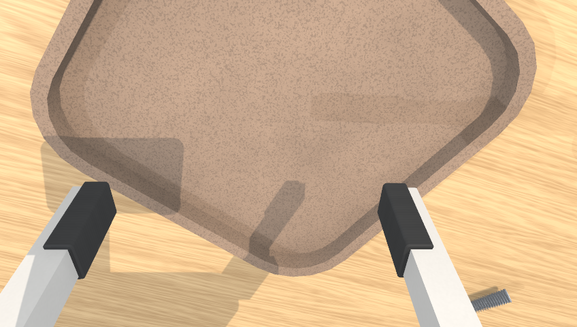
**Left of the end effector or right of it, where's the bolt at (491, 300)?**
right

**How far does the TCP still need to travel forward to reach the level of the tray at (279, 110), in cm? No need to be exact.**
8 cm

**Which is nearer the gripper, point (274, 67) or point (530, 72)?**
point (274, 67)

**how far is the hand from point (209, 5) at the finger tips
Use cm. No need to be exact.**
9 cm

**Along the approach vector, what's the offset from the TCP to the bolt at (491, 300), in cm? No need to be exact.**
6 cm

